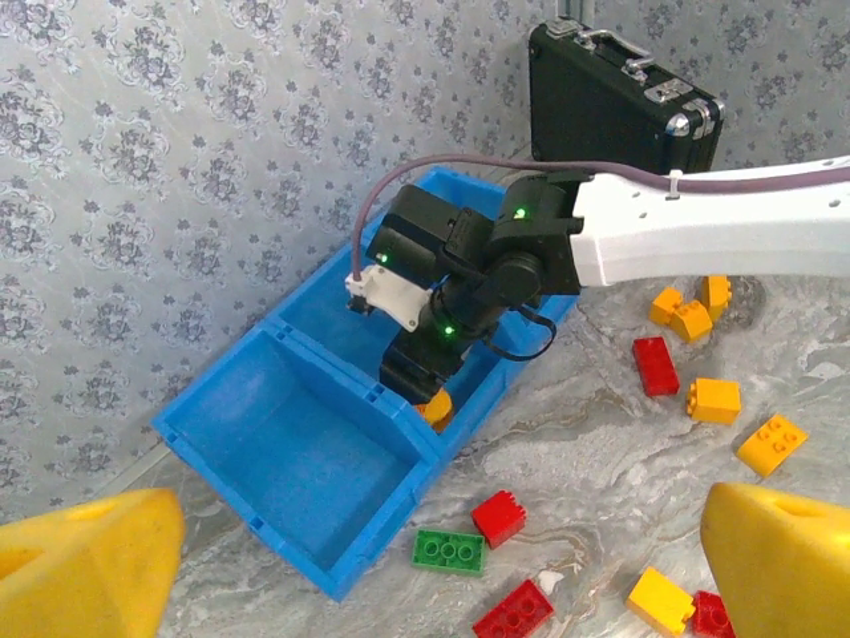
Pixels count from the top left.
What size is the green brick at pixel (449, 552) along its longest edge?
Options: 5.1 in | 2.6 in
2.6 in
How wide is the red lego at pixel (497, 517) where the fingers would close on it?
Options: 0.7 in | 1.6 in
1.6 in
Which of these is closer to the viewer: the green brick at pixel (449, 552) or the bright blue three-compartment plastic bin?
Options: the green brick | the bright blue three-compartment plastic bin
the green brick
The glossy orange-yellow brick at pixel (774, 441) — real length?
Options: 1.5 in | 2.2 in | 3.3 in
2.2 in
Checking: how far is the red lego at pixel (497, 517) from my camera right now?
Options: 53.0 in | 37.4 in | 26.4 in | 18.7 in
18.7 in
